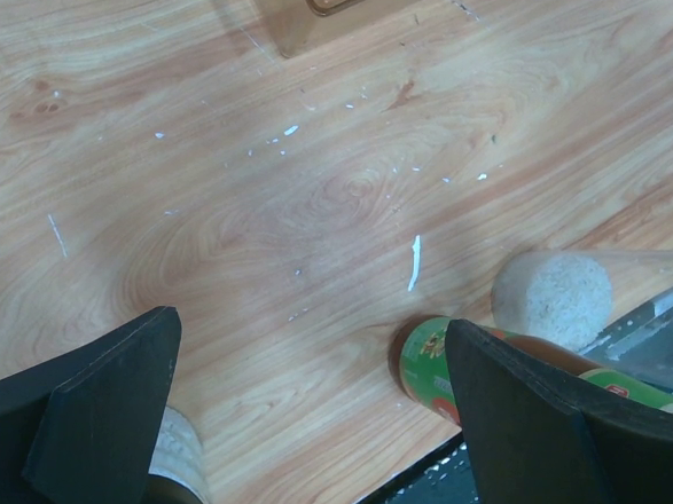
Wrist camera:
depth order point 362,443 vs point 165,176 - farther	point 362,443
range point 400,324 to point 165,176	16 cm
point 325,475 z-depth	28 cm
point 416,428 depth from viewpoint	30 cm
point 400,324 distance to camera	30 cm
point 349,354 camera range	29 cm
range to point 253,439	27 cm
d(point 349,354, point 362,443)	5 cm
